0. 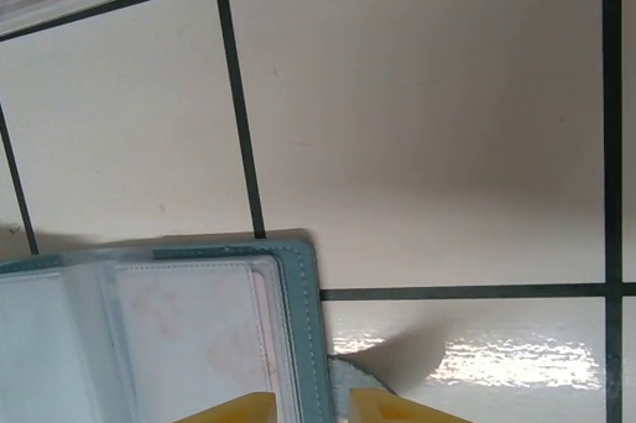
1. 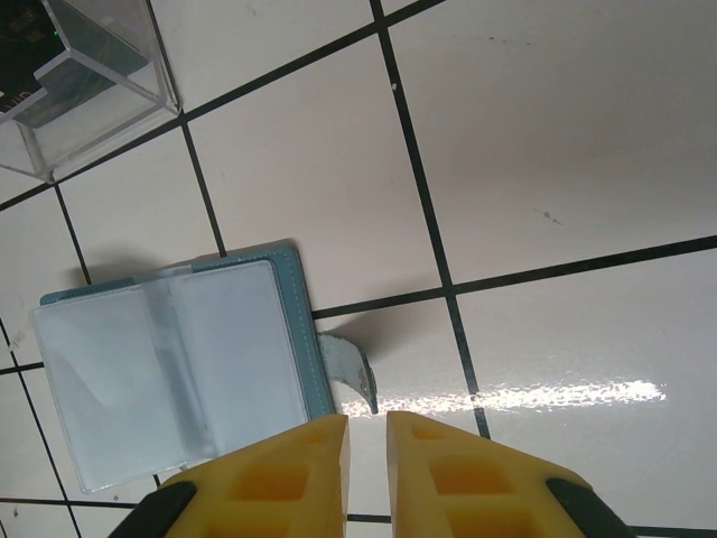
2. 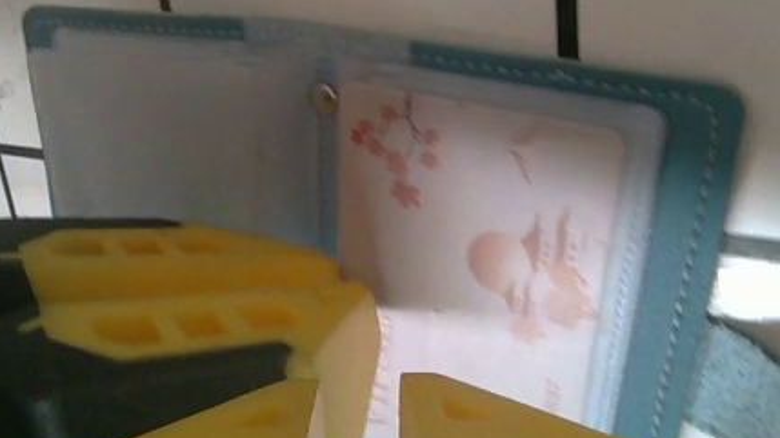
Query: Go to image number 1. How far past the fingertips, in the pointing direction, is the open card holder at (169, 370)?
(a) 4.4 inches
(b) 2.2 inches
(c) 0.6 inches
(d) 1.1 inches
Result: a
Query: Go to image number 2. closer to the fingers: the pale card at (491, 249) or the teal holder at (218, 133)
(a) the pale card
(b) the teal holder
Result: a
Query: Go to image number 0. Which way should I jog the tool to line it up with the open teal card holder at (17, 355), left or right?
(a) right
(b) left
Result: b
